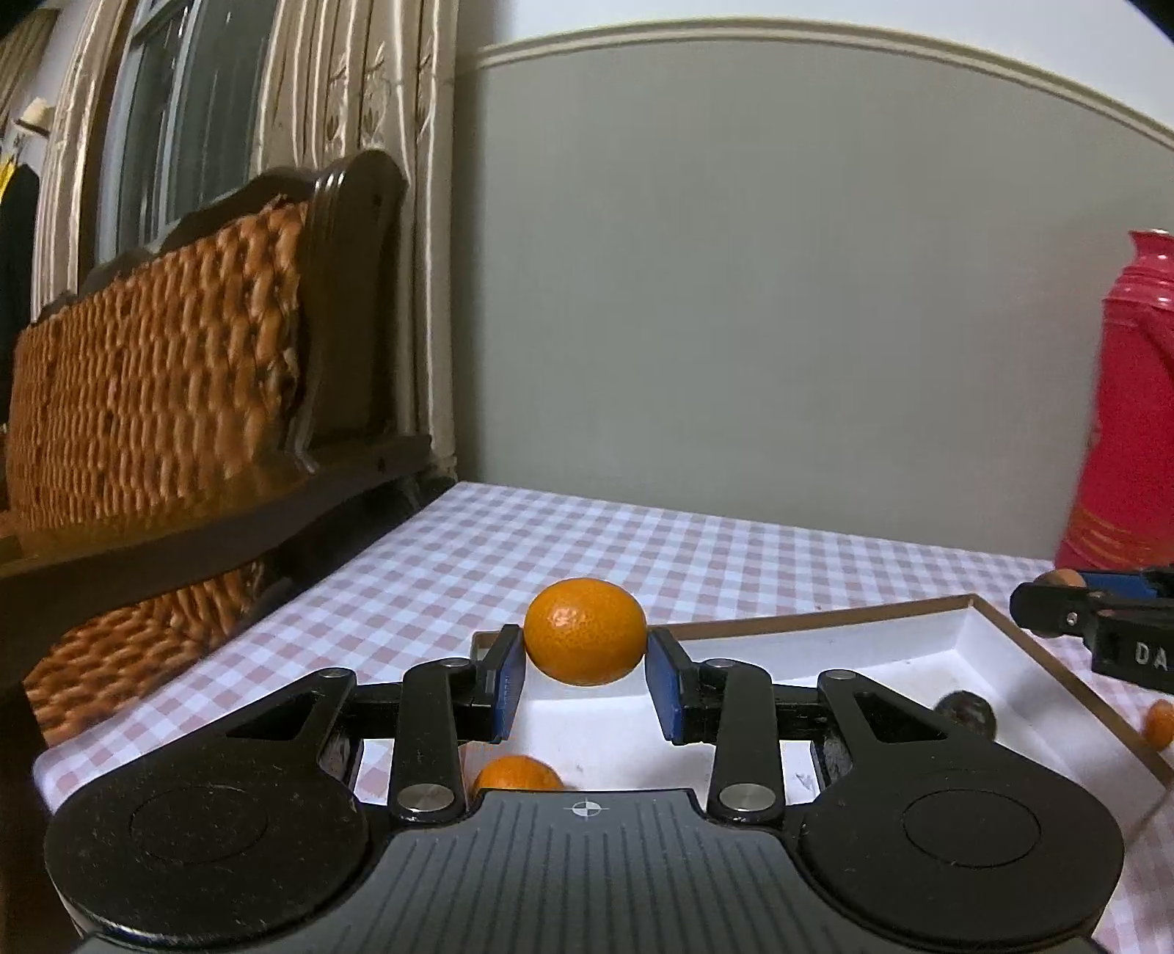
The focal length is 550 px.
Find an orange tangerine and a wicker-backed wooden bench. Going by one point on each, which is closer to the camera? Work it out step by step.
Orange tangerine: pixel (585, 630), depth ≈ 14.0 cm
Wicker-backed wooden bench: pixel (169, 382), depth ≈ 53.6 cm
Depths: 14.0 < 53.6
Closer to the camera: orange tangerine
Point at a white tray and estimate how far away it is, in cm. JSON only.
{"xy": [866, 641], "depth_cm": 29.7}
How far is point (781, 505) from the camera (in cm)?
57.0
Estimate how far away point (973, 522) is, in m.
0.497
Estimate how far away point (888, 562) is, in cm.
45.1
